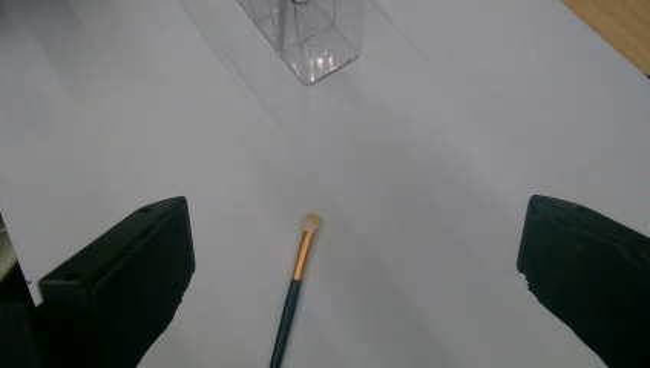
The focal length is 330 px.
**Checking: how far is pixel x=391, y=213 from my camera right now? No need to be exact. Spell it out.**
two hundred fifty-one millimetres

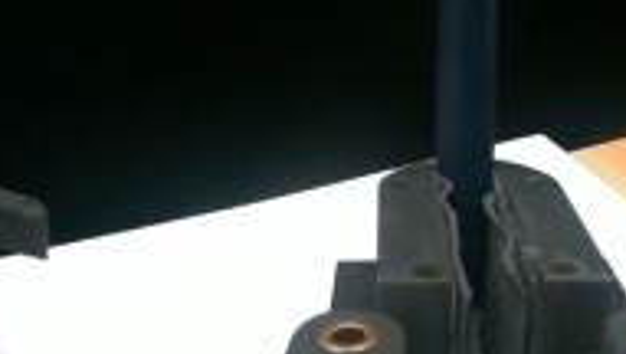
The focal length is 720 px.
**Checking: how far is pixel x=139, y=276 from my camera right now? No need to be exact. Spell it out.**
four hundred thirty-six millimetres

